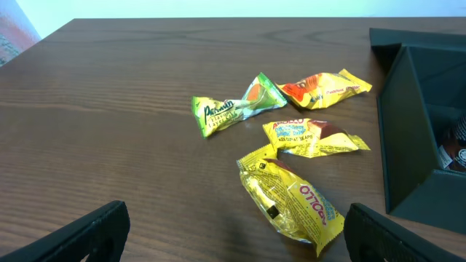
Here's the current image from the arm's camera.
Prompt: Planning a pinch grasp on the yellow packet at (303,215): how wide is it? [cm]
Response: Around 4.9 centimetres

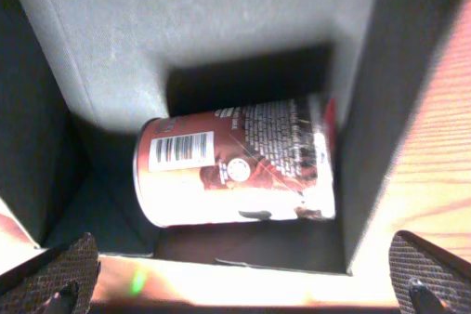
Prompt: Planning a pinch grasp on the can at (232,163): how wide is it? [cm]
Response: Around 6.2 centimetres

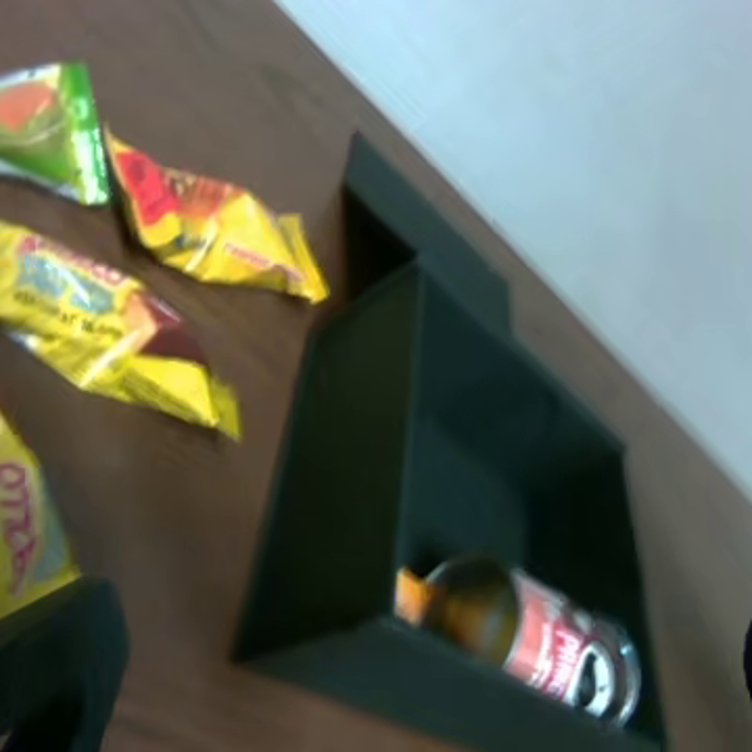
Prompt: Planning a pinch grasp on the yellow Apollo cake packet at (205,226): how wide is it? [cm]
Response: Around 4.5 centimetres

